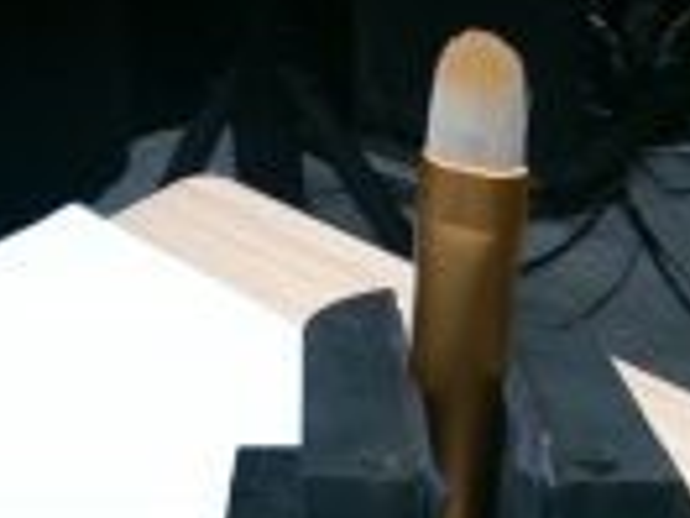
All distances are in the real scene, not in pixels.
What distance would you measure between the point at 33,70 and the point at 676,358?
0.957 metres

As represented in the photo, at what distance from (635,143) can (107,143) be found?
0.852m

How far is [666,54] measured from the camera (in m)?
2.040

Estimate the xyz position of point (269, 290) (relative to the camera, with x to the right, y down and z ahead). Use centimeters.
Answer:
(-4.3, 1.8, 64.9)

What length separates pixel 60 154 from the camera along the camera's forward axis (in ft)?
5.335

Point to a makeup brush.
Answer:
(473, 285)

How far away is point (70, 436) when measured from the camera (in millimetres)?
525

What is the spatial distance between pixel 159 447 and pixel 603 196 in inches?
58.03

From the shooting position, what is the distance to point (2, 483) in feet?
1.643

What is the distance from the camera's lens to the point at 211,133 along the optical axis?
5.530 ft

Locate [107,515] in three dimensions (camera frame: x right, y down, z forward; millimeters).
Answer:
(-102, 110, 483)

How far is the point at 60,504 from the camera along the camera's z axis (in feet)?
1.606

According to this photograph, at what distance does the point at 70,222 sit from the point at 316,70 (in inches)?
43.10

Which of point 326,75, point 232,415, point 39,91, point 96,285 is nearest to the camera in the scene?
point 232,415

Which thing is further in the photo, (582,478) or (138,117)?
(138,117)

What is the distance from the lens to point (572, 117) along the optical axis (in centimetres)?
177.2

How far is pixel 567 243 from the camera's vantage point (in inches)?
70.19

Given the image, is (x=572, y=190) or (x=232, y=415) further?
(x=572, y=190)
